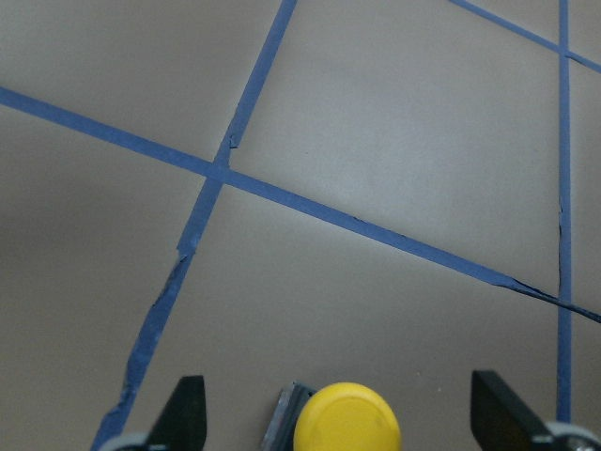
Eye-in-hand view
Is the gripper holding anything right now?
No, its fingers are open and it doesn't appear to be holding anything.
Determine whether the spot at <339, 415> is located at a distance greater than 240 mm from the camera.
nope
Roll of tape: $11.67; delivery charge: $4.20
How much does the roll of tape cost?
The roll of tape costs $11.67.
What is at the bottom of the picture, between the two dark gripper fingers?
It is a round, smooth yellow object with a dark grey piece next to it.
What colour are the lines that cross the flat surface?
The lines are blue.
